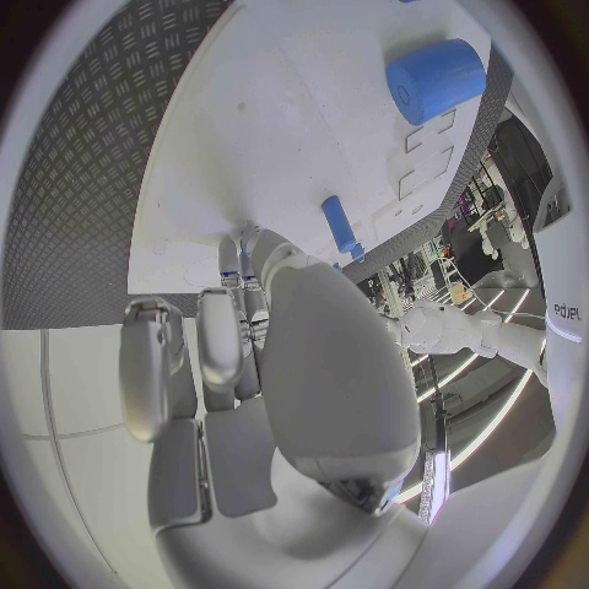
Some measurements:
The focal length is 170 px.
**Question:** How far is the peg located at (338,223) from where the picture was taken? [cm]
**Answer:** 12.4

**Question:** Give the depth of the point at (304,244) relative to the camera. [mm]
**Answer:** 208

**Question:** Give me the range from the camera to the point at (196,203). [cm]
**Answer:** 9.5

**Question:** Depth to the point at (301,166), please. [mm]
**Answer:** 102

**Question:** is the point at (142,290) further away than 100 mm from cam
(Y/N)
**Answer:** Y.

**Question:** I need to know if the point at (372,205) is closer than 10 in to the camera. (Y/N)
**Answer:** Y.

